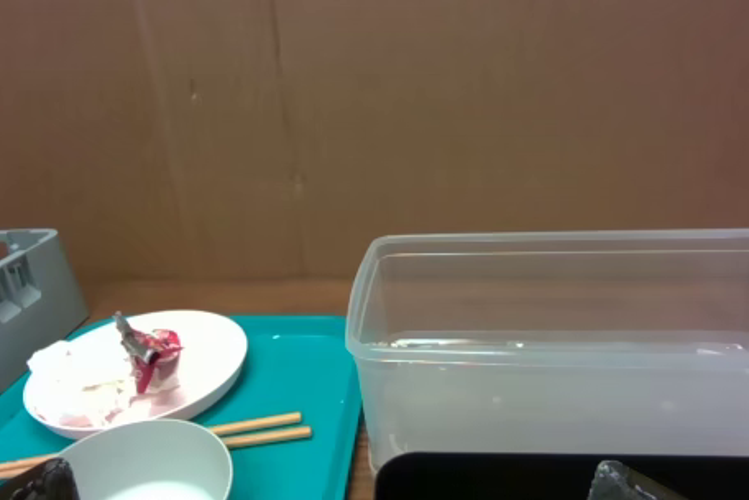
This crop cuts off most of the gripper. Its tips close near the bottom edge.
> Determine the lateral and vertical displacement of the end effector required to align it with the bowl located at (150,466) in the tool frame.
Left by 4.6 inches; down by 6.7 inches
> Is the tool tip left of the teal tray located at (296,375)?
Nope
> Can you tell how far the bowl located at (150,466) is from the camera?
Roughly 13.4 inches
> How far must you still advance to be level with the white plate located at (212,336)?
Roughly 14.3 inches
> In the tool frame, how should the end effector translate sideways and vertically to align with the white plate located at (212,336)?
Left by 4.4 inches; down by 6.7 inches
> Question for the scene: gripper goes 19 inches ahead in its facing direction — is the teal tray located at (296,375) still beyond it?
Nope
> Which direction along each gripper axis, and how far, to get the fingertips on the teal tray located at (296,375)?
Left by 1.2 inches; down by 7.2 inches; forward by 12.4 inches
